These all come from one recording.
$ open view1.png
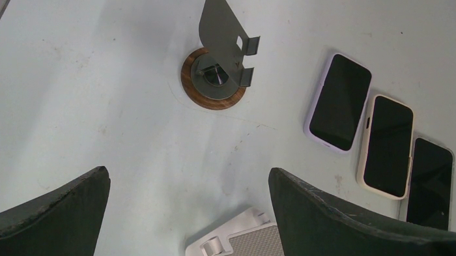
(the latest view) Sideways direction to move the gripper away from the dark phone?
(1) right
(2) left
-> (2) left
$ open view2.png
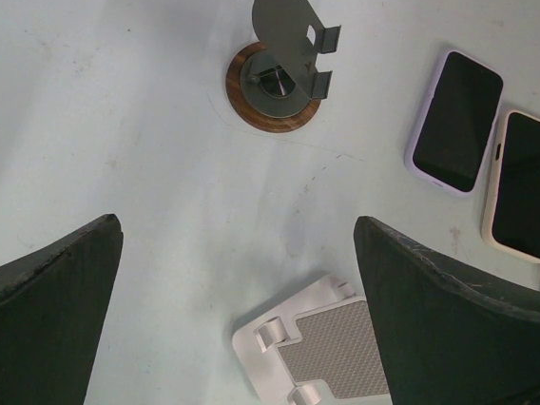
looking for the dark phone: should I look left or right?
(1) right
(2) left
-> (1) right
